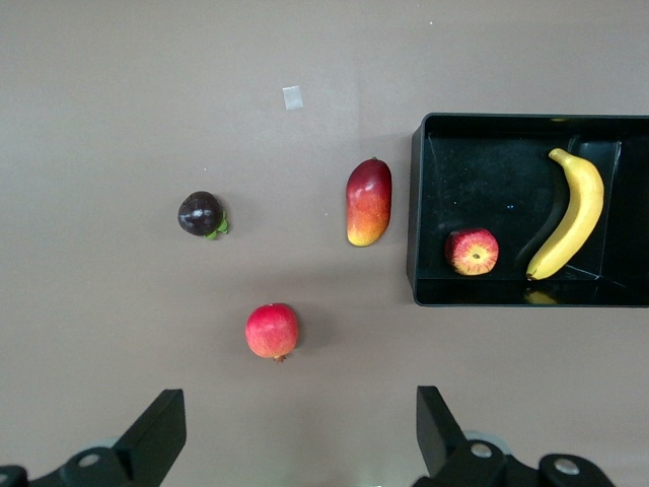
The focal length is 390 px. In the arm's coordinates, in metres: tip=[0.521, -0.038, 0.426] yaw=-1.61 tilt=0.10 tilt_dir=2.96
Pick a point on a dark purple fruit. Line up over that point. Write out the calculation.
Dark purple fruit: at (201, 213)
Going straight down, the gripper lands at: (324, 234)
Offset right in the image ~ -0.166 m
Offset up in the image ~ 0.041 m
Image right, in the arm's axes = (cos(yaw), sin(yaw)) = (cos(-1.61), sin(-1.61)) = (-0.039, -0.999)
Image up, in the arm's axes = (-sin(yaw), cos(yaw)) = (0.999, -0.039)
Move = offset right * image right + offset up * image up = -0.166 * (-0.039, -0.999) + 0.041 * (0.999, -0.039) = (0.047, 0.164) m
Goal = tip + move = (0.521, -0.038) + (0.047, 0.164) = (0.568, 0.126) m
Distance to move = sqrt(0.047**2 + 0.164**2) = 0.171 m
Lined up before moving (within 0.02 m)? 0.171 >= 0.02, so no
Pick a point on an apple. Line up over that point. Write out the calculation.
Apple: at (472, 248)
Going straight down, the gripper lands at: (324, 234)
Offset right in the image ~ 0.200 m
Offset up in the image ~ -0.012 m
Image right, in the arm's axes = (cos(yaw), sin(yaw)) = (cos(-1.61), sin(-1.61)) = (-0.039, -0.999)
Image up, in the arm's axes = (-sin(yaw), cos(yaw)) = (0.999, -0.039)
Move = offset right * image right + offset up * image up = 0.200 * (-0.039, -0.999) + (-0.012) * (0.999, -0.039) = (-0.020, -0.199) m
Goal = tip + move = (0.521, -0.038) + (-0.020, -0.199) = (0.501, -0.237) m
Distance to move = sqrt((-0.020)**2 + (-0.199)**2) = 0.200 m
Lined up before moving (within 0.02 m)? 0.200 >= 0.02, so no
